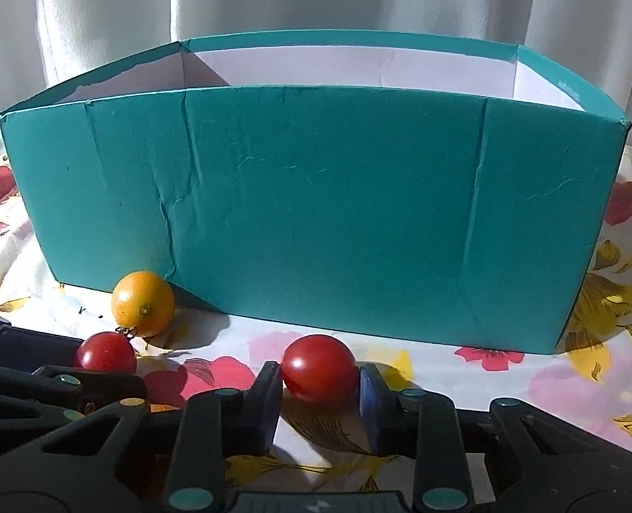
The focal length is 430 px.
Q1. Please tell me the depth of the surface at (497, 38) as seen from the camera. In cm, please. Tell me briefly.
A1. In this image, the depth of the surface at (497, 38) is roughly 36.3 centimetres.

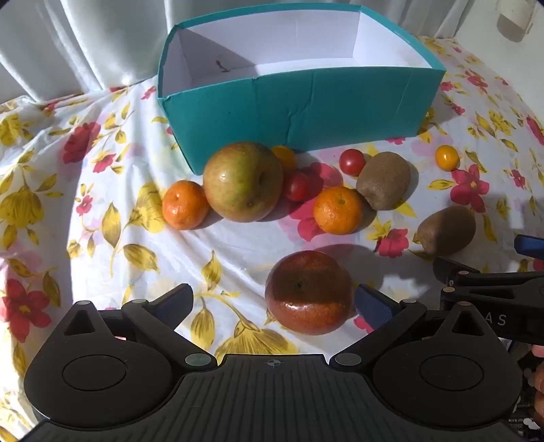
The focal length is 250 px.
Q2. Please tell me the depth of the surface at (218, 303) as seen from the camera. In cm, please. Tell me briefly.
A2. In this image, the depth of the surface at (218, 303) is roughly 21.4 centimetres.

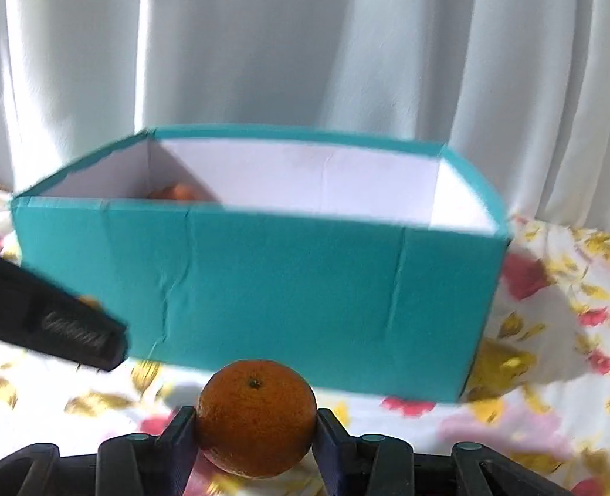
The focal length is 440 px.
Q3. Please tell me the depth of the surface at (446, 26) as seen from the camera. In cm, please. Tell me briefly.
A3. In this image, the depth of the surface at (446, 26) is roughly 42.1 centimetres.

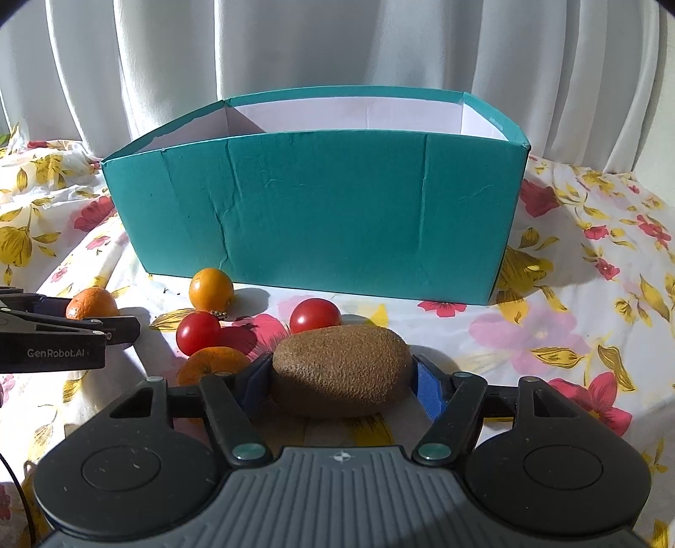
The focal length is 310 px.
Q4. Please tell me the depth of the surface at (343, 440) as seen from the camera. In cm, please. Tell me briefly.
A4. In this image, the depth of the surface at (343, 440) is roughly 13.9 centimetres.

